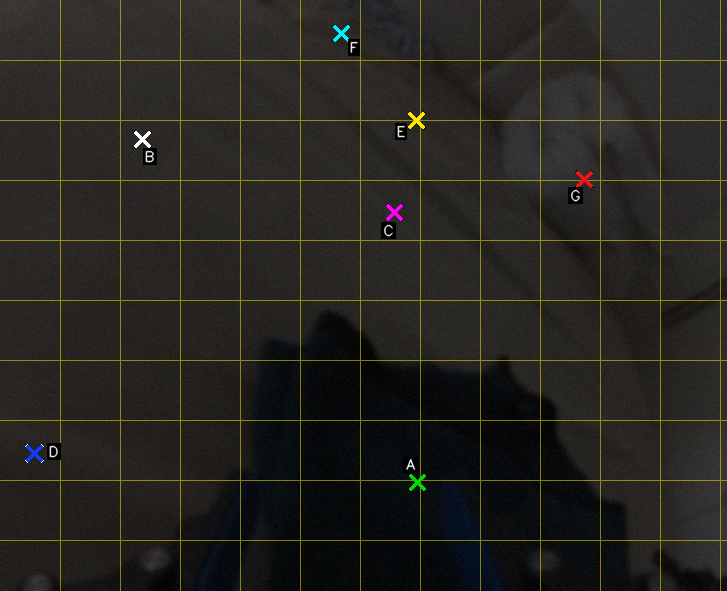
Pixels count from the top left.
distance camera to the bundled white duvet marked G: 103.7 cm
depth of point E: 72.0 cm
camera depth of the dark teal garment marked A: 19.2 cm
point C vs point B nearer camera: point B
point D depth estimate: 9.5 cm
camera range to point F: 76.3 cm
